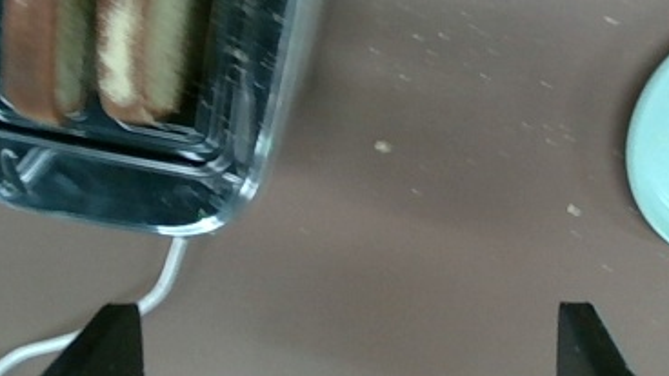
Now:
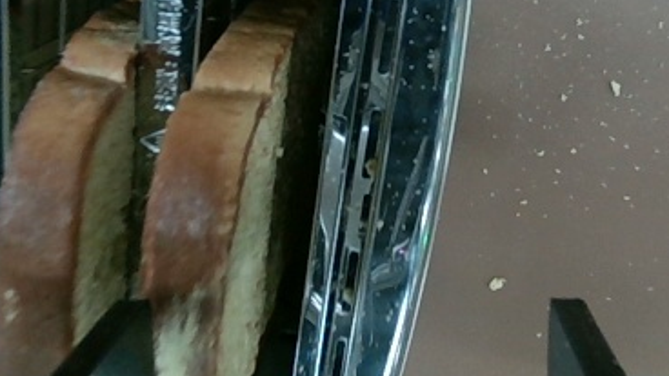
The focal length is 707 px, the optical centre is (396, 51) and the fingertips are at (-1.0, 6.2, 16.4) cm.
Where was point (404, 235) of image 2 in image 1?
[278, 4]
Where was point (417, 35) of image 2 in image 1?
out of view
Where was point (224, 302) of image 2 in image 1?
out of view
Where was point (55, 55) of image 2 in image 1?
out of view
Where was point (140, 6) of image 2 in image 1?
out of view
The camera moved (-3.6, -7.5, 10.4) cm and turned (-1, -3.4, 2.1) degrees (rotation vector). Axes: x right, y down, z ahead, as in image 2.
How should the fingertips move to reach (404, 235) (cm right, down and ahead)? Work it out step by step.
In image 1: (278, 4)
Lens distortion: small
Without the rotation = (278, 4) rotated by (1, 3.4, -2.1) degrees = (319, -4)
Disparity in y = -4 - 235 = -239 px
Pixels from centre = -4 - 51 = -55 px
Depth = (focal length * move down - pixels from centre * move ahead) / disparity = (707 * (-7.5) - (-55) * 10.4) / (-239) = (-5302.5 - (-572)) / (-239) = -4730.5 / (-239) = 19.8 cm
Right of the camera = (x - centre x) * depth / focal length = (404 - 396) * 19.8 / 707 = 0.2 cm
Down from the camera = (y - centre y) * depth / focal length = (235 - 51) * 19.8 / 707 = 5.2 cm
From the fingertips = (right, down, depth) - fingertips = (0.2, 5.2, 19.8) - (-1.0, 6.2, 16.4) = (1.2, -1.0, 3.4) cm
Between the fingers? no
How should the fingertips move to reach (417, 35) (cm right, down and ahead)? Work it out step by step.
In image 1: out of view, so can't triangulate
Depth ~ 18.0 cm
Right of the camera = (x - centre x) * depth / focal length = (417 - 396) * 18.0 / 707 = 0.5 cm
Down from the camera = (y - centre y) * depth / focal length = (35 - 51) * 18.0 / 707 = -0.4 cm
From the fingertips = (right, down, depth) - fingertips = (0.5, -0.4, 18.0) - (-1.0, 6.2, 16.4) = (1.5, -6.6, 1.6) cm
Between the fingers? no
